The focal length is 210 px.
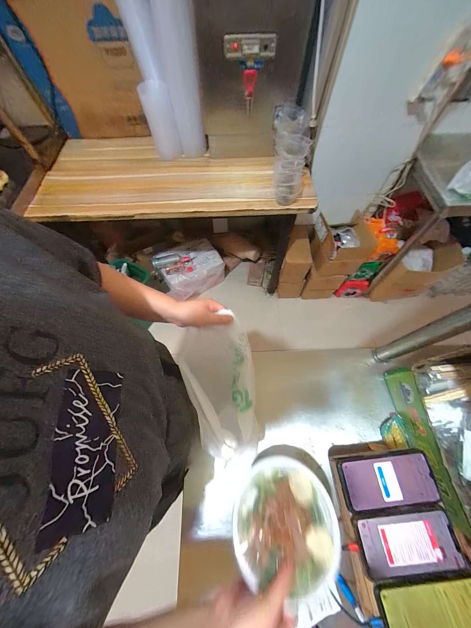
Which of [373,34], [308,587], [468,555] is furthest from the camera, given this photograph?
[373,34]

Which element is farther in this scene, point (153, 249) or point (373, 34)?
point (153, 249)

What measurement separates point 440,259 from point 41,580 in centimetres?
202.9

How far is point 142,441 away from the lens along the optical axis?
0.235 m

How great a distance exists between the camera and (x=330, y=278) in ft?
4.236

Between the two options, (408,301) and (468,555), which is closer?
(468,555)

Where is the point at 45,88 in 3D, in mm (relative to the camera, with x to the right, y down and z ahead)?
(-787, -933, 890)

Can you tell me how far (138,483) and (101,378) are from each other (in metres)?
0.110

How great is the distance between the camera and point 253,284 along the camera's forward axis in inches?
60.89

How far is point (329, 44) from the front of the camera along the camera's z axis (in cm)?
68.6

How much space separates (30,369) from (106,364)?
0.060m

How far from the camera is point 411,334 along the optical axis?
0.443m

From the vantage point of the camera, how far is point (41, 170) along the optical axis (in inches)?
37.60

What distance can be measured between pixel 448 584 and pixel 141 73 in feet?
5.120

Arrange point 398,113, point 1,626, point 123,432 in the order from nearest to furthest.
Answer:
point 1,626 → point 123,432 → point 398,113

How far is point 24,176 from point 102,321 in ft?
3.979

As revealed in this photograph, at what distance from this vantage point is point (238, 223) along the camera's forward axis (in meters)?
1.438

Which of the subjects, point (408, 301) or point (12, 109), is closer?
point (12, 109)

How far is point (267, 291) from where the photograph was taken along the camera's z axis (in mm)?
1532

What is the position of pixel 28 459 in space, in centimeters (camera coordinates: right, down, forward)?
(-14.5, 10.2, 15.1)

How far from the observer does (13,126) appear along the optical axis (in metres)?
0.821

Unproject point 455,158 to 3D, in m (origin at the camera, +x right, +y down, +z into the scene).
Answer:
(0.887, -0.626, 0.865)

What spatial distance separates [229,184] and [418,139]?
75.7 cm
